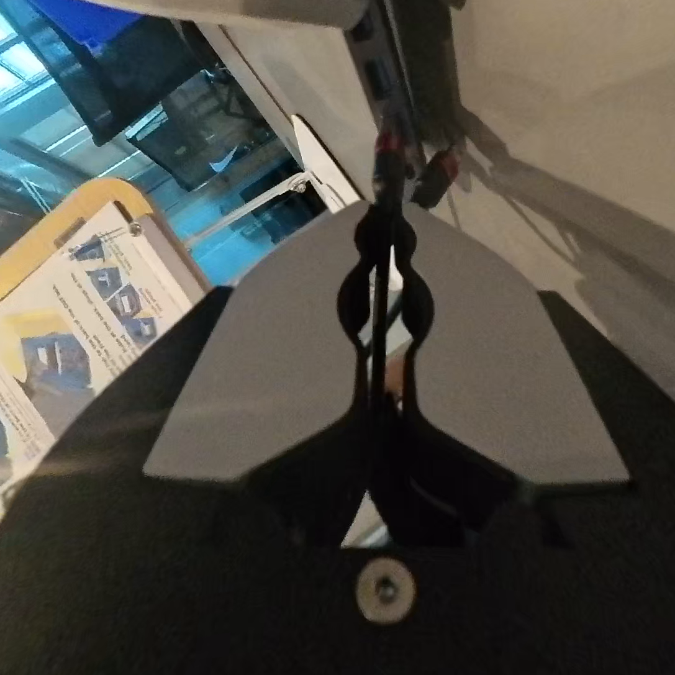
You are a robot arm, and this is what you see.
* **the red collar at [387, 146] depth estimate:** 12.4cm
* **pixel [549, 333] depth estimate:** 8.5cm
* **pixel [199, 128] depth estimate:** 359.2cm
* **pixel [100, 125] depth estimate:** 113.1cm
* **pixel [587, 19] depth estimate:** 7.4cm
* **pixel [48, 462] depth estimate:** 7.3cm
